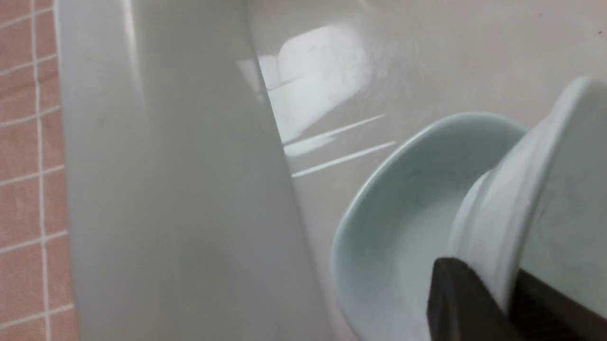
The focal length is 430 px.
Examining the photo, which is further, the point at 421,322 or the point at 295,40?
the point at 295,40

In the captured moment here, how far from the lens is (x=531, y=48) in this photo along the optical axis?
24.6cm

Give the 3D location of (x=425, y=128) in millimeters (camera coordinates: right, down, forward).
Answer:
(62, -27, 236)

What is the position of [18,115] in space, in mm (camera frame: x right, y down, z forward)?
(-201, -43, 295)

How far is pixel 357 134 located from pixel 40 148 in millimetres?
208

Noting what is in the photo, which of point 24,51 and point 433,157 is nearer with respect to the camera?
point 433,157

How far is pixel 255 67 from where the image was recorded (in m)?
0.27

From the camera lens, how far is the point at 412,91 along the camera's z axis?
0.25 meters

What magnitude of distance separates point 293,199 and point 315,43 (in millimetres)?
104

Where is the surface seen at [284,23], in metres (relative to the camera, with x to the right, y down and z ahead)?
(-0.018, -0.102, 0.283)

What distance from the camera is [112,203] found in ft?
0.39

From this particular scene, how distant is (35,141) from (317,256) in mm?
205

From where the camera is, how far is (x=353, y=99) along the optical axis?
10.09 inches

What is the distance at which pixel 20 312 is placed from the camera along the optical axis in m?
0.25

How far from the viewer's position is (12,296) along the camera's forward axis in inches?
9.98

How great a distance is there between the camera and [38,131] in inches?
11.35

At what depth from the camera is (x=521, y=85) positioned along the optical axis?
24.0 centimetres

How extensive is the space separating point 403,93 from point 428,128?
30 millimetres

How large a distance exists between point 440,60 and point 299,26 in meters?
0.09

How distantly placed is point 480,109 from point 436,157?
44 millimetres
